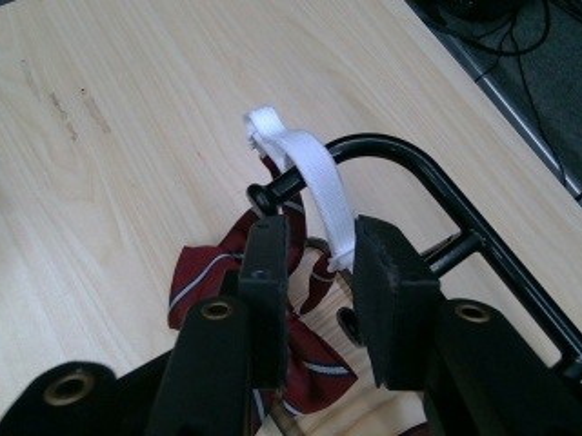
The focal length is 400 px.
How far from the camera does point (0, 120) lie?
32.2cm

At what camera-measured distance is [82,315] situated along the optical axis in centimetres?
28.2

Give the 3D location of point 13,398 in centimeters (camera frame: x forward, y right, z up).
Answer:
(26.2, -18.9, -12.3)

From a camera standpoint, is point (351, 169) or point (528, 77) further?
point (528, 77)

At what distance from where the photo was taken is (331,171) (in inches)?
4.57

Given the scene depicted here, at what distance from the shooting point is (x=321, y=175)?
0.109 meters

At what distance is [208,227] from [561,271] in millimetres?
287

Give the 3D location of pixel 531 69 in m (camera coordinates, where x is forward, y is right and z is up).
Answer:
(1.241, 0.750, 0.462)

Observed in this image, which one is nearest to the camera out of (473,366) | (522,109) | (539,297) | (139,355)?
(473,366)

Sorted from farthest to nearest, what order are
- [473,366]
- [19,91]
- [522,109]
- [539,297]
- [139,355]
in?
1. [522,109]
2. [19,91]
3. [139,355]
4. [539,297]
5. [473,366]

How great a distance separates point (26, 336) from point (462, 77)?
425mm

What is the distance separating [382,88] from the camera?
36.4cm

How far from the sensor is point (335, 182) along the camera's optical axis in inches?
4.38

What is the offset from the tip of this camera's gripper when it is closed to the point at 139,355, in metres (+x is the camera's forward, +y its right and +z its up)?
(0.165, -0.114, -0.091)

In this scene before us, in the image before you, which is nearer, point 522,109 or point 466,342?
point 466,342

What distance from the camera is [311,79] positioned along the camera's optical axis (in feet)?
1.182

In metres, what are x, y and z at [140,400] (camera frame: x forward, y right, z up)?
(0.064, -0.025, -0.030)

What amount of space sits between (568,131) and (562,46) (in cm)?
31.5

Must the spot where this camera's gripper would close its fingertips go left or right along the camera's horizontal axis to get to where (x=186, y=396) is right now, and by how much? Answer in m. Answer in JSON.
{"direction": "left", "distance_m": 0.020}

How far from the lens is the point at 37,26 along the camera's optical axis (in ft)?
1.159

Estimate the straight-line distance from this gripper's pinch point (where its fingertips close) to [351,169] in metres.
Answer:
0.232

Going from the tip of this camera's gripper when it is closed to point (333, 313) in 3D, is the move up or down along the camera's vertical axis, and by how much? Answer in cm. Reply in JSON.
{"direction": "down", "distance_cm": 6.3}

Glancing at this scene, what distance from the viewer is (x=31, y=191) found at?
12.07 inches

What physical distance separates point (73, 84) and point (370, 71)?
0.871ft

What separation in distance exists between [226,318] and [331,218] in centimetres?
4.7

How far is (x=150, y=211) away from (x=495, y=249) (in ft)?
0.841

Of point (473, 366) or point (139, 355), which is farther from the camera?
point (139, 355)
